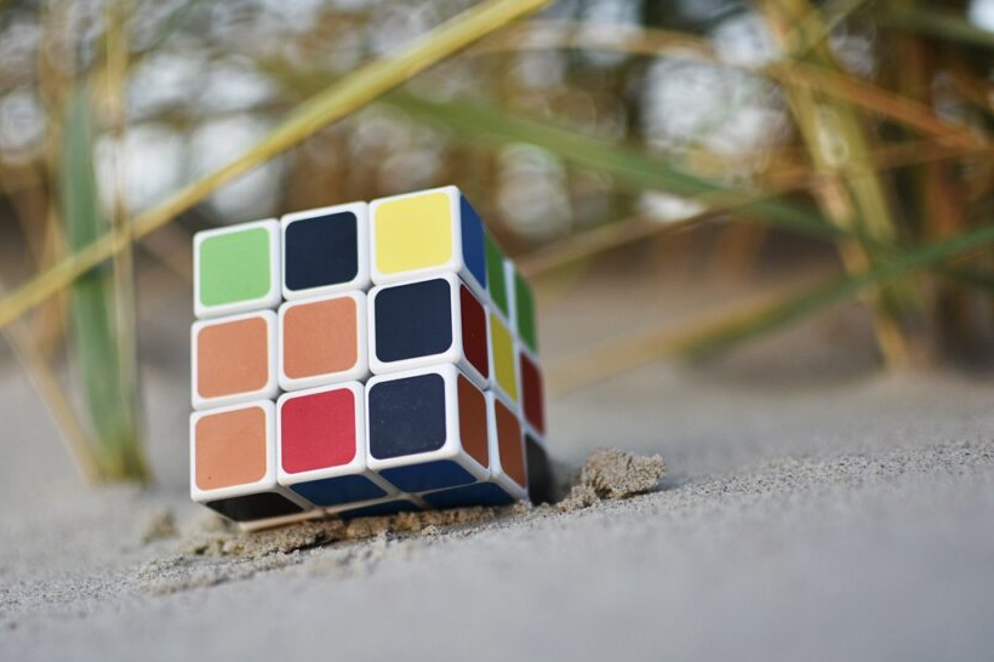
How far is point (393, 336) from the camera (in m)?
0.434
